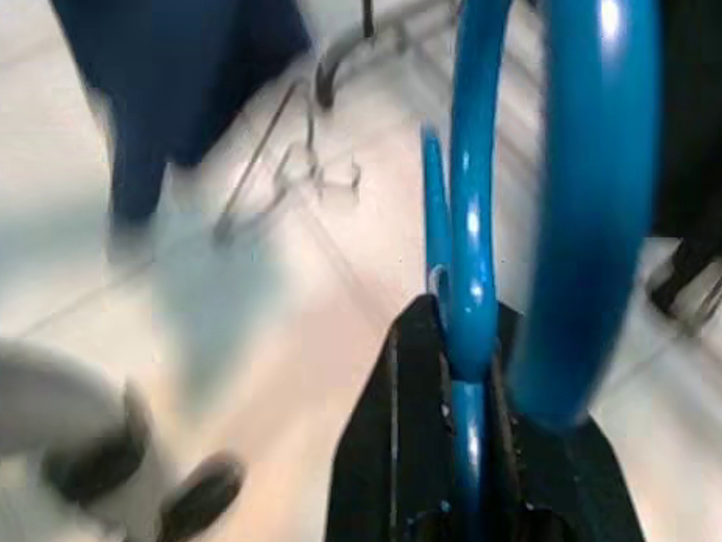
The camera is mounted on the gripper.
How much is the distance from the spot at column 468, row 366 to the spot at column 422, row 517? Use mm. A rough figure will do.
About 20 mm apart.
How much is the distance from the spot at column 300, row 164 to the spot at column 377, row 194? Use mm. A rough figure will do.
About 144 mm apart.
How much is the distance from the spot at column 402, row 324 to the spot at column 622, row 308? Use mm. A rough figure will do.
About 34 mm apart.
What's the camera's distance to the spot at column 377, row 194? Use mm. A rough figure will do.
1035 mm or so.
